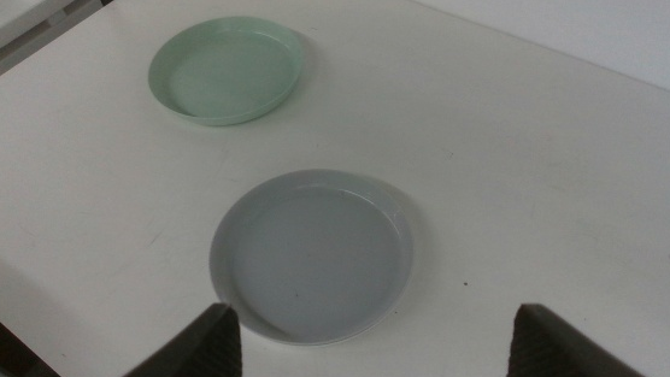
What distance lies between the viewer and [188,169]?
585 mm

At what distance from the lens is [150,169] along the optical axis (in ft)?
1.934

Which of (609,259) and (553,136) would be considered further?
(553,136)

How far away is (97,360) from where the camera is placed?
0.459 m

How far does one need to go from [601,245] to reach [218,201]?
0.366 metres

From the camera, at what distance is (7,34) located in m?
0.760

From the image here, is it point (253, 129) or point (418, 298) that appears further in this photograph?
point (253, 129)

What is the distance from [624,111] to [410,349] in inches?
14.04

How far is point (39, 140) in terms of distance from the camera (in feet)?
2.068

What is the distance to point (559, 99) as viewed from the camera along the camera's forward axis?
23.62 inches

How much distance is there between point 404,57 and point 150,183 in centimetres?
33.0

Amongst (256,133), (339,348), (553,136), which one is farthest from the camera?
(256,133)

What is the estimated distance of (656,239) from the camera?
488mm

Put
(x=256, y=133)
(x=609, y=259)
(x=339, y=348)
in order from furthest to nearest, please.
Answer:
(x=256, y=133) → (x=609, y=259) → (x=339, y=348)

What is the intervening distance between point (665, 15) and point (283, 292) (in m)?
0.477

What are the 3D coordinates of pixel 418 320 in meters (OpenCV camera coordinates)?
(0.071, 0.112, 0.458)

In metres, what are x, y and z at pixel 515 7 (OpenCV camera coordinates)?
(0.215, -0.216, 0.655)

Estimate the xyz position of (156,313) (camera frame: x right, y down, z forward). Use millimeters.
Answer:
(-157, 110, 480)

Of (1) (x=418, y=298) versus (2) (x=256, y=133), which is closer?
(1) (x=418, y=298)

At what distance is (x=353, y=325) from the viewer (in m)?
0.453

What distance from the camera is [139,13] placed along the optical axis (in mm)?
768

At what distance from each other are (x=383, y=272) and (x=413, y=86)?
247 millimetres

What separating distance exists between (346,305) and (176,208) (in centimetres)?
20.6
